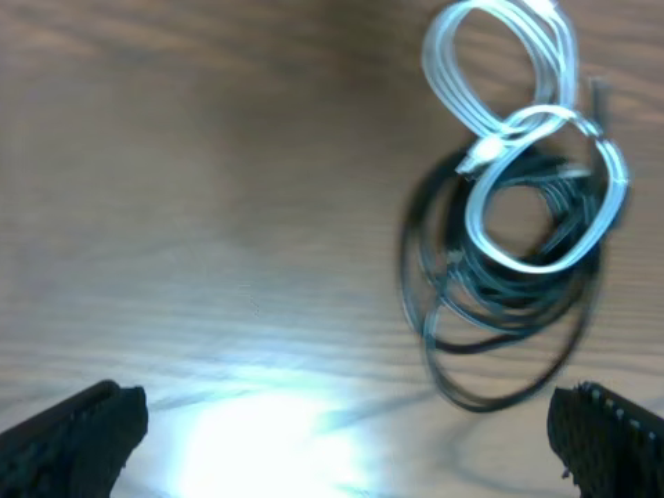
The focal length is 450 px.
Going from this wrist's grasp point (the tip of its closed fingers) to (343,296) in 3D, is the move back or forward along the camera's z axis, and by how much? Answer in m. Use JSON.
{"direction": "forward", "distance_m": 0.171}

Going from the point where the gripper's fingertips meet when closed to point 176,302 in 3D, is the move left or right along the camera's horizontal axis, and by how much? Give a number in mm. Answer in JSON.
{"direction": "left", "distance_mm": 89}

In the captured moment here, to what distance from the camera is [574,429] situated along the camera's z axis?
0.092 metres

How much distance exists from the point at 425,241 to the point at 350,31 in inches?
5.21

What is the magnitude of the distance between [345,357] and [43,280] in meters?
0.169

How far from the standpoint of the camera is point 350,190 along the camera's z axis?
0.265 metres

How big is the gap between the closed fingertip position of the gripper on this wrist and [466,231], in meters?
0.177

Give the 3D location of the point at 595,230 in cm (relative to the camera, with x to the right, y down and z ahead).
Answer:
(15.8, -1.1, 26.2)

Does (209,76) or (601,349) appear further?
(601,349)

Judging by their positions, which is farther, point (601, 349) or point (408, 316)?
point (601, 349)

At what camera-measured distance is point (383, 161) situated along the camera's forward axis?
268 millimetres

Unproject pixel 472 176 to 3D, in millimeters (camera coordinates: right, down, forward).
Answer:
(85, -44, 267)

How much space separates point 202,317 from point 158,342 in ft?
0.089

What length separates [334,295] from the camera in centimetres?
26.5

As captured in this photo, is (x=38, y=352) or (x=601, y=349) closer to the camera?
(x=38, y=352)

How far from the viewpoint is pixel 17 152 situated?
9.41 inches

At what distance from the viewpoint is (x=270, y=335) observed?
0.260 m

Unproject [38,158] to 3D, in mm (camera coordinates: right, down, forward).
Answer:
(-154, -48, 241)

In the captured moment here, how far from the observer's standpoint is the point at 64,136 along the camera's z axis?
242 millimetres

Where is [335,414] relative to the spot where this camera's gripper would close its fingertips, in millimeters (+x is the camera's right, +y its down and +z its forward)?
(-1, 64, 171)

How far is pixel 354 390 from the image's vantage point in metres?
0.268

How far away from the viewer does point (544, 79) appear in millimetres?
282

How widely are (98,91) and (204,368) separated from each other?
16.1 cm

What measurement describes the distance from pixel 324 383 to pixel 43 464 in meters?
0.203

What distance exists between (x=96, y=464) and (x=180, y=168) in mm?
190
